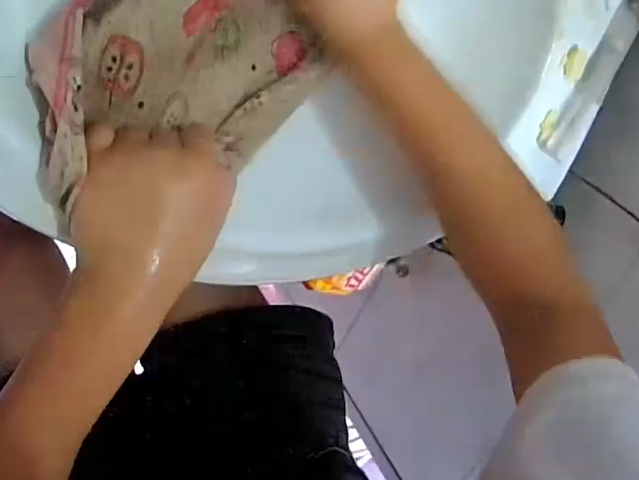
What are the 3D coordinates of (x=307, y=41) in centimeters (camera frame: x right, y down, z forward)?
(-0.6, -13.8, 36.3)

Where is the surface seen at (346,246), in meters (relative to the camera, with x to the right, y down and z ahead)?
(0.020, 0.005, 0.394)

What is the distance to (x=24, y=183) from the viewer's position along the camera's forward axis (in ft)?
0.811

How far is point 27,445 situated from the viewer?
24.7cm

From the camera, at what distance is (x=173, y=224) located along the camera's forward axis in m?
0.269

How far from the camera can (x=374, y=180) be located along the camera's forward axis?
380mm

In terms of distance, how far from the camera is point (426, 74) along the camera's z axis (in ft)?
1.045

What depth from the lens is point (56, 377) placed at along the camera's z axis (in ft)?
0.800

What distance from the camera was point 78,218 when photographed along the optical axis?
244 millimetres

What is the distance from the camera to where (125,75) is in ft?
0.892

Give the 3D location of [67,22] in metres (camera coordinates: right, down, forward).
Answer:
(-0.127, -0.108, 0.238)

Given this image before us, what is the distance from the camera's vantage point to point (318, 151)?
1.239 feet
